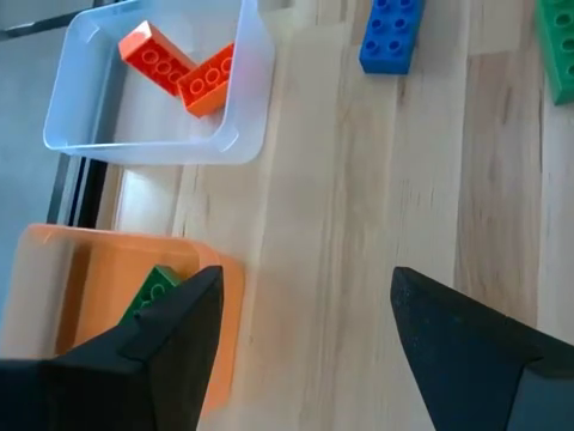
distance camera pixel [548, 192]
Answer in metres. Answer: Its depth is about 0.222 m.
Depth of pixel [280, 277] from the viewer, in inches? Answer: Its depth is about 11.0 in.
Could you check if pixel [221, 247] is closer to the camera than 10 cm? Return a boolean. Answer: False
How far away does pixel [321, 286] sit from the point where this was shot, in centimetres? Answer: The depth is 26.5 cm.
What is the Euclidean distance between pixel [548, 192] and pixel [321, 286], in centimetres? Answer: roughly 14.7 cm
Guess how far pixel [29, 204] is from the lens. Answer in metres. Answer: 1.744 m.
